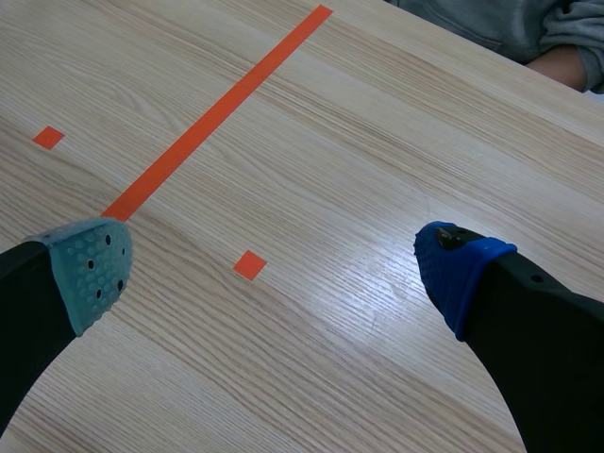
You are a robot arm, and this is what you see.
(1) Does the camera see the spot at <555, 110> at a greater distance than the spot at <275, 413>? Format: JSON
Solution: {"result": true}
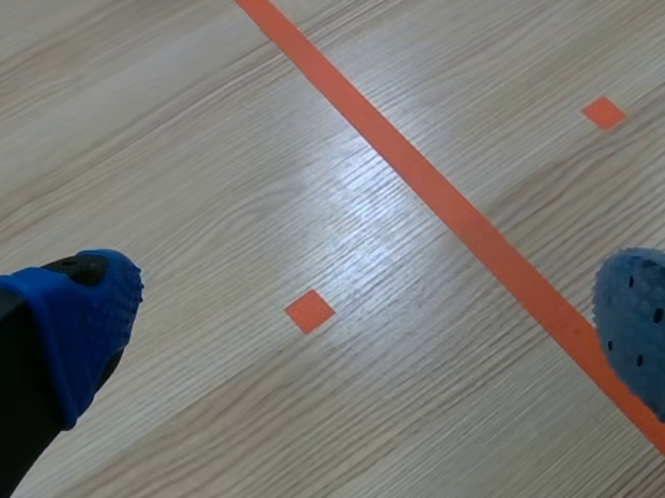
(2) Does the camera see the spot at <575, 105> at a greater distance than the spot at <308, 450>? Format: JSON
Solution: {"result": true}
